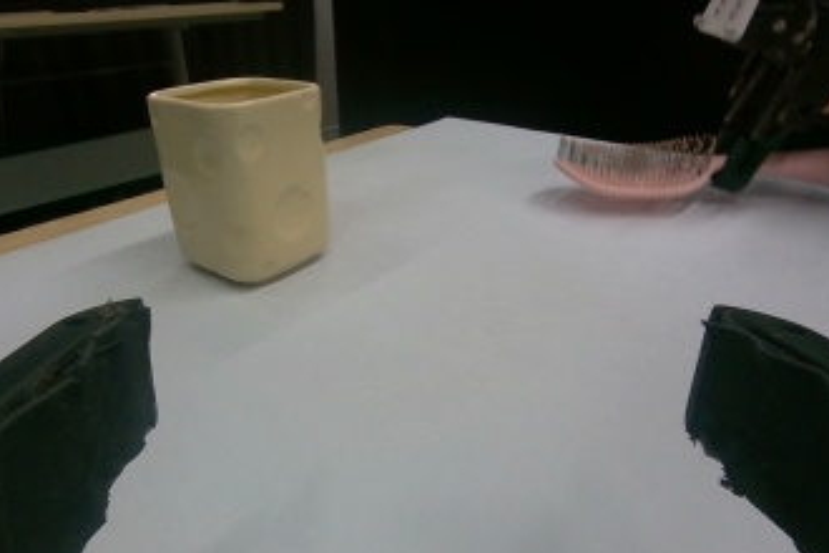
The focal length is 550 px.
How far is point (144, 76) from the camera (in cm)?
174.2
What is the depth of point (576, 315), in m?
0.306
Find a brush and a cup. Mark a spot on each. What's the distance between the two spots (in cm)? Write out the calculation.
Brush: pixel (641, 167), depth ≈ 43.6 cm
Cup: pixel (242, 177), depth ≈ 29.9 cm
Gap in the image plane ≈ 29.1 cm
Depth gap = 43.6 - 29.9 = 13.7 cm
Distance = √(gap in the image plane² + depth gap²) = √(29.1² + 13.7²) = 32.2 cm
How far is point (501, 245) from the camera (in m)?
0.386
